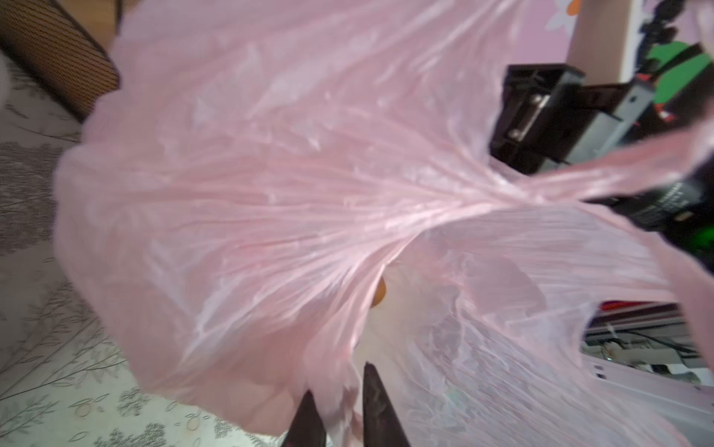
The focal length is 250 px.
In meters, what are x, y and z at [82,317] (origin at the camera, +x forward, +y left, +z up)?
(0.192, 0.203, -0.059)

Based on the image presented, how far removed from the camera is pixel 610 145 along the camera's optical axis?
130mm

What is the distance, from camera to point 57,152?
0.218m

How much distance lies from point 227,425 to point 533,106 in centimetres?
31.8

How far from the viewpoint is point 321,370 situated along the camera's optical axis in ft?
0.275

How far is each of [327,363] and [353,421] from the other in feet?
0.058

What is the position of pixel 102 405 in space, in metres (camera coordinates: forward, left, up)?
(0.181, 0.178, -0.116)

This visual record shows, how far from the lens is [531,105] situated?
138 millimetres

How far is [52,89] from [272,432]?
323 millimetres

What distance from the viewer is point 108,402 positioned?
0.184 meters

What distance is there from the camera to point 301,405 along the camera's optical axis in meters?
0.072

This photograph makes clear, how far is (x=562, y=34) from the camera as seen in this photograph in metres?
0.387

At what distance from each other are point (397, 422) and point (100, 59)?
10.75 inches

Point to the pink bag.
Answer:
[270,193]

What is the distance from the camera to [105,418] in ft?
0.590
